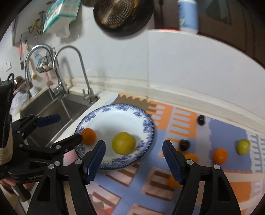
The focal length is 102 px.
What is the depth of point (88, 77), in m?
0.47
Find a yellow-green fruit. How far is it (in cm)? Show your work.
Position in the image: (123, 143)
Opposite edges: (123, 131), (123, 155)
Apparent size = 155 - 131 = 24 px
Actual size ≈ 4.8 cm
Distance from the camera = focal length × actual size / apparent size = 102 × 4.8 / 24 = 20.4 cm
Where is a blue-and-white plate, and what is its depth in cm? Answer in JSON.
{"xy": [106, 110], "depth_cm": 32.0}
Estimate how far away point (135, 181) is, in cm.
16.7
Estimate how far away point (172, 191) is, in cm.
14.0
